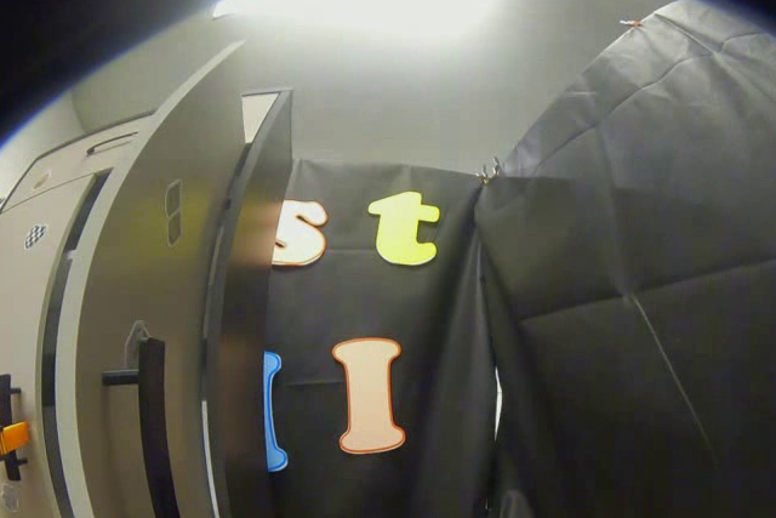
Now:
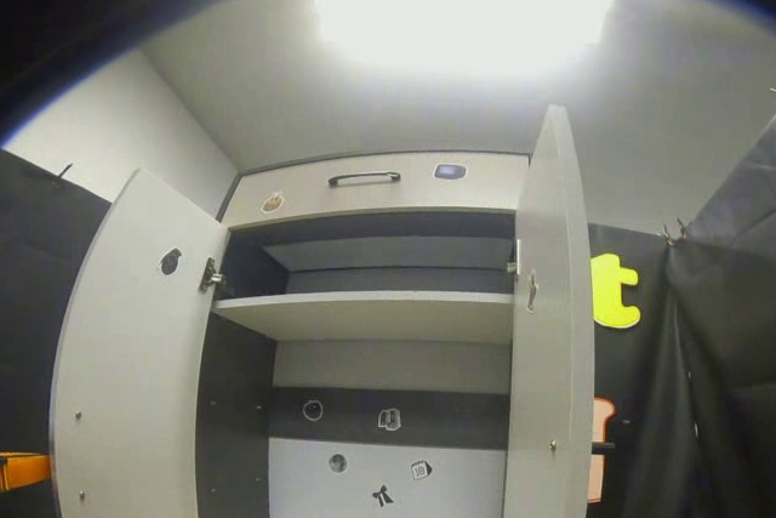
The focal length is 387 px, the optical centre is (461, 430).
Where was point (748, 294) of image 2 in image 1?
[544, 220]
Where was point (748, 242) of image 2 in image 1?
[551, 167]
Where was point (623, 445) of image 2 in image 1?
[421, 389]
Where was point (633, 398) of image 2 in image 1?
[426, 337]
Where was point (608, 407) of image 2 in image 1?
[392, 347]
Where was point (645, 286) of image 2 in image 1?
[447, 223]
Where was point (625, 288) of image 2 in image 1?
[423, 225]
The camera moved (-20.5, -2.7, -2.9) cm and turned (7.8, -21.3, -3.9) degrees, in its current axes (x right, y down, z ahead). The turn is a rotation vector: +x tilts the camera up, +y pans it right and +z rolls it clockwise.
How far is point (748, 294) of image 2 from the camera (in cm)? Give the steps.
Same point in image 1: (544, 220)
Lens distortion: too large to triangulate
Depth ≈ 64.8 cm
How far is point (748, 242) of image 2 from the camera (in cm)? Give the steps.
Same point in image 1: (551, 167)
Lens distortion: too large to triangulate
Depth ≈ 59.9 cm
